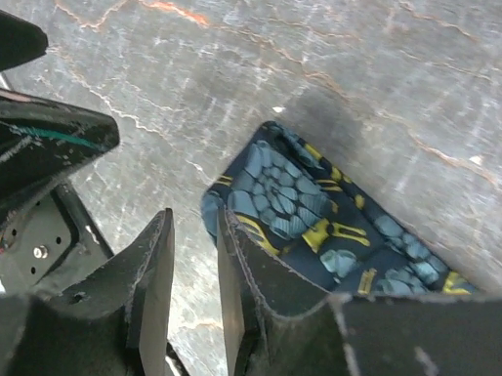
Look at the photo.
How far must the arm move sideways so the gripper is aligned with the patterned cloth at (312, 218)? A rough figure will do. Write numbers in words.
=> right five centimetres
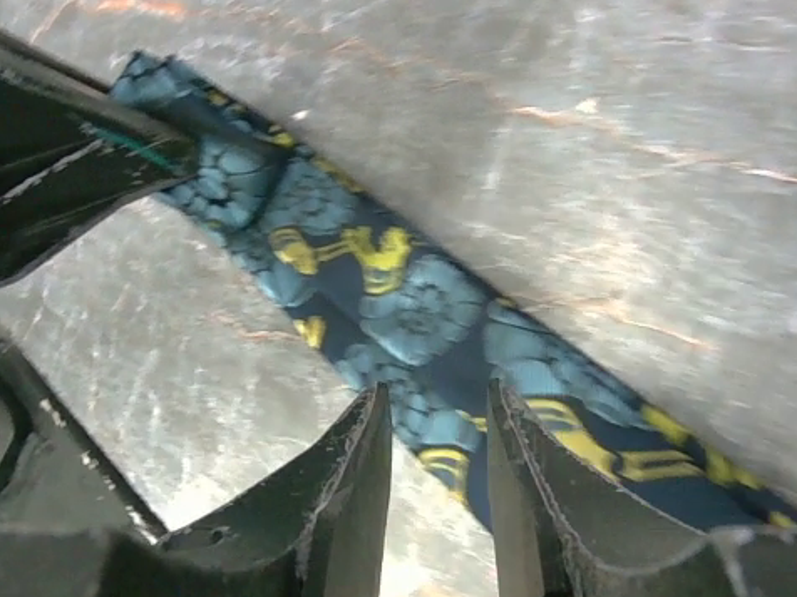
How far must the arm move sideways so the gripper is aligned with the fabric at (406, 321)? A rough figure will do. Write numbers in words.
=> left one centimetre
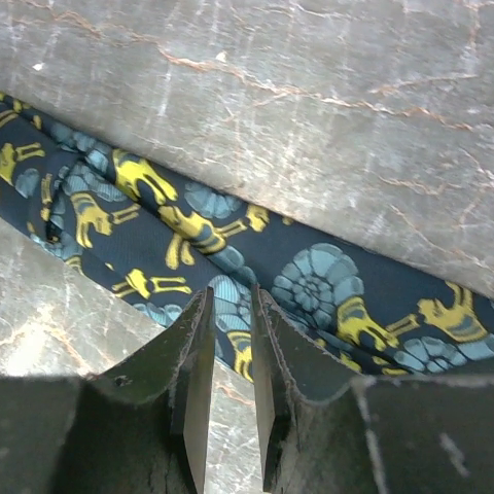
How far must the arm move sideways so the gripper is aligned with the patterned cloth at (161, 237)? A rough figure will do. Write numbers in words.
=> left three centimetres
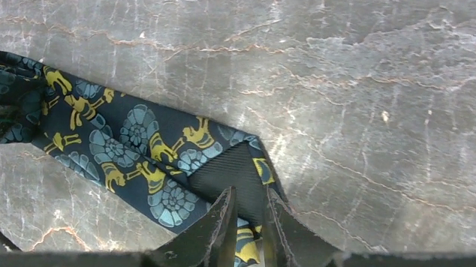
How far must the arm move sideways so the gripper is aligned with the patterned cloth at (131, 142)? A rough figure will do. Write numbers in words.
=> left eight centimetres
